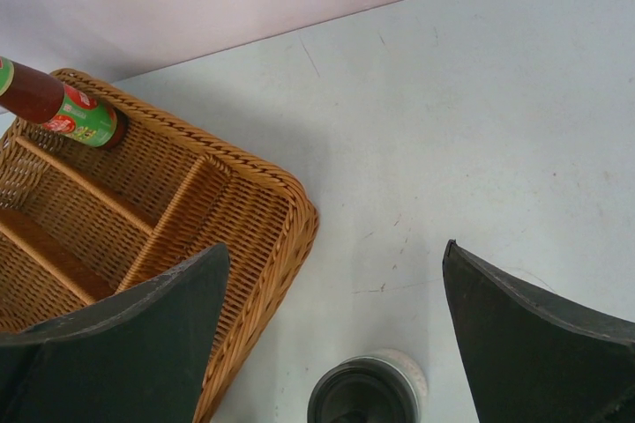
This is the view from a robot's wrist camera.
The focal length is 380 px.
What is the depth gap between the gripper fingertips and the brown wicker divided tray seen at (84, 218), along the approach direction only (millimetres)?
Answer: 193 millimetres from the fingertips.
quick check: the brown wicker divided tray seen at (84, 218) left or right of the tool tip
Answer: Going by the photo, left.
